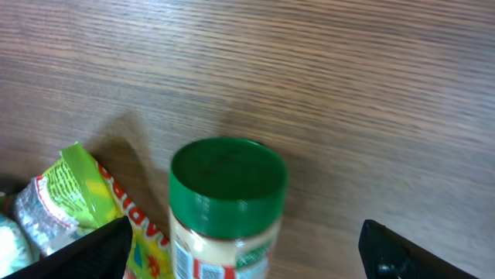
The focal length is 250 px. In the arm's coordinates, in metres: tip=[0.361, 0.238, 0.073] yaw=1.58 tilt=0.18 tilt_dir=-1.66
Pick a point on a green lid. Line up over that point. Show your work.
Green lid: pixel (229, 175)
Spot straight below the gripper: (255, 188)
Offset right in the image ~ -0.015 m
Offset up in the image ~ 0.000 m
Image right, in the arm's axes = (cos(yaw), sin(yaw)) = (cos(1.58), sin(1.58)) = (-0.009, 1.000)
Image up, in the arm's axes = (-sin(yaw), cos(yaw)) = (-1.000, -0.009)
Move = offset right * image right + offset up * image up = -0.015 * (-0.009, 1.000) + 0.000 * (-1.000, -0.009) = (0.000, -0.015) m
New position = tip + move = (0.361, 0.238) + (0.000, -0.015) = (0.361, 0.223) m
Distance to move = sqrt(0.000**2 + (-0.015)**2) = 0.015 m
Lined up already (within 0.02 m)? 0.015 < 0.02, so yes
